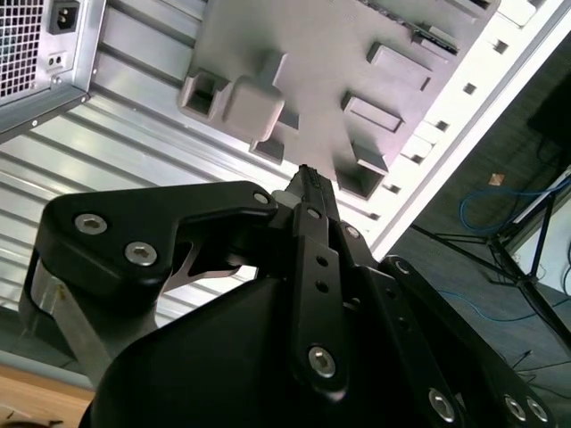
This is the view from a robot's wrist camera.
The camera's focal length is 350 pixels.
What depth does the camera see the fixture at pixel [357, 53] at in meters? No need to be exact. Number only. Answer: 0.31
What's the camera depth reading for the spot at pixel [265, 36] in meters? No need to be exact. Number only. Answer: 0.30
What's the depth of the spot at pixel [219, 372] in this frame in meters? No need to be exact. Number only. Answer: 0.06
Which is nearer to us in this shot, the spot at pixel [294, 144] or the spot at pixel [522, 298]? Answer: spot at pixel [294, 144]
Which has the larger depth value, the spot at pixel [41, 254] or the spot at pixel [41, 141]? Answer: spot at pixel [41, 141]
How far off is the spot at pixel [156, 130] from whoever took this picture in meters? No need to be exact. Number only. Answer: 0.36
